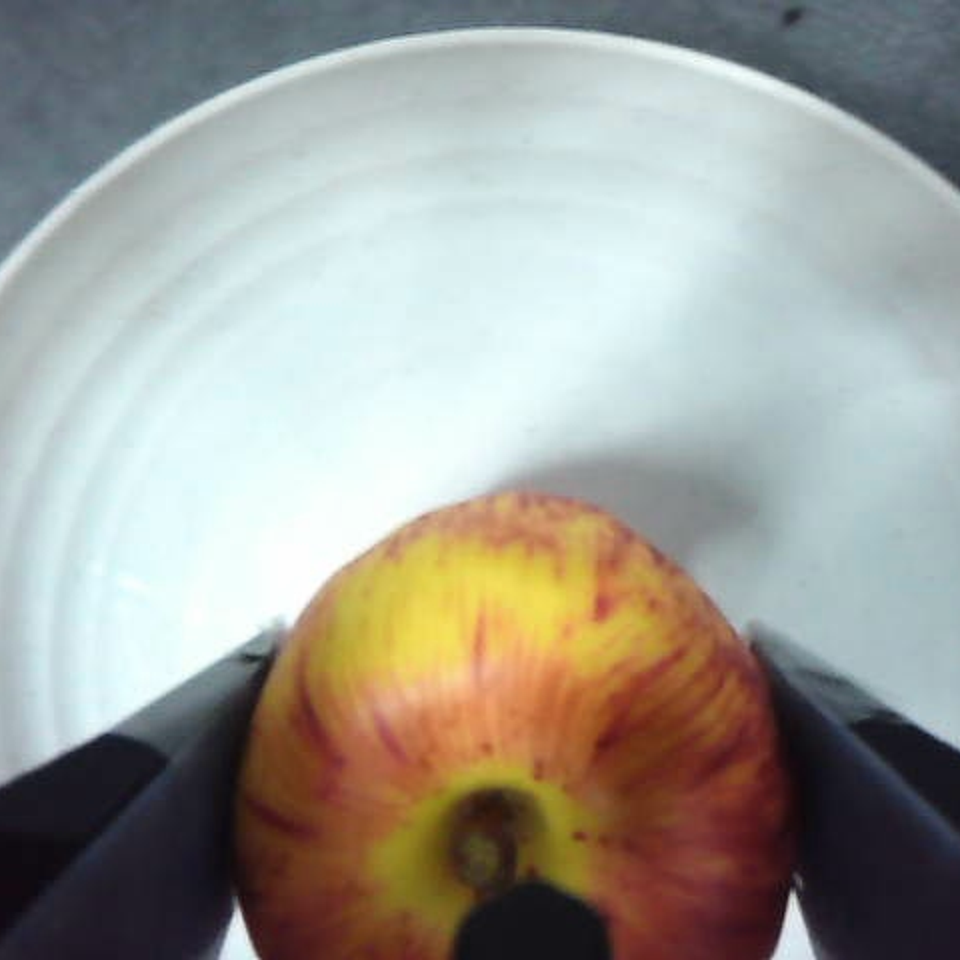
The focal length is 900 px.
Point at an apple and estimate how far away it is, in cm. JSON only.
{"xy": [509, 699], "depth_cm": 9.0}
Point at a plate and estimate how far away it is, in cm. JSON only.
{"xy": [415, 275], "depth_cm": 16.1}
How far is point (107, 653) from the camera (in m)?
0.160
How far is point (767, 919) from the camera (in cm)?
9.6
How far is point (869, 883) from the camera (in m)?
0.096
